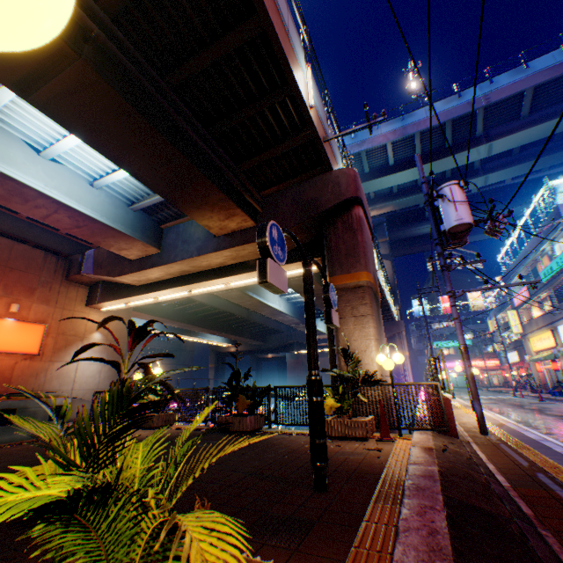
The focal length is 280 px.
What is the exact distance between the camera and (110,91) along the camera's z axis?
6410 mm

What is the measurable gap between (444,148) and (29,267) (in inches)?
1436

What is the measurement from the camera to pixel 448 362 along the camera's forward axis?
61.9m

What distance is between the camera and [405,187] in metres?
35.9

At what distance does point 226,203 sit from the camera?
10484 millimetres

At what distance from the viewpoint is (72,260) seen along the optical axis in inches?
679

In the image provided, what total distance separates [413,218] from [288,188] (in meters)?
39.8

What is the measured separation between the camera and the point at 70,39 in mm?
5609

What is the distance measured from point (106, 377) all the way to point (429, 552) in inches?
813

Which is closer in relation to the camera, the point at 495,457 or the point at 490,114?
the point at 495,457

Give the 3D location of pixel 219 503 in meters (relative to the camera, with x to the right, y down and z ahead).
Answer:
(-0.72, 2.58, 3.27)

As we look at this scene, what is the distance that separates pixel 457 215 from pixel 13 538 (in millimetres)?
11346

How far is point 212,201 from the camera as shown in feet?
34.0

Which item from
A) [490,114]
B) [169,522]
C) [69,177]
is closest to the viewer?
[169,522]

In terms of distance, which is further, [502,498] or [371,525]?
[502,498]

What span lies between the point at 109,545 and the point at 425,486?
12.0 feet

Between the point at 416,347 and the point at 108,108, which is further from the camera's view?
the point at 416,347

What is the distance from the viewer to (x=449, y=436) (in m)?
7.07

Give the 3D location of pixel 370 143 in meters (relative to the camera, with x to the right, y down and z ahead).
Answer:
(9.41, -14.51, 29.67)

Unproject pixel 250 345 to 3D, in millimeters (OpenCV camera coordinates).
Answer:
(-5186, 10592, 46750)

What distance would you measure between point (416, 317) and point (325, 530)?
73.1m

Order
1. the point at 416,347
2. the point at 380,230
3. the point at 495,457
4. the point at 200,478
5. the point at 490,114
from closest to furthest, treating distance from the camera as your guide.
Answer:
the point at 200,478 < the point at 495,457 < the point at 490,114 < the point at 380,230 < the point at 416,347

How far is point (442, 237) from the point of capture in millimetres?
9844
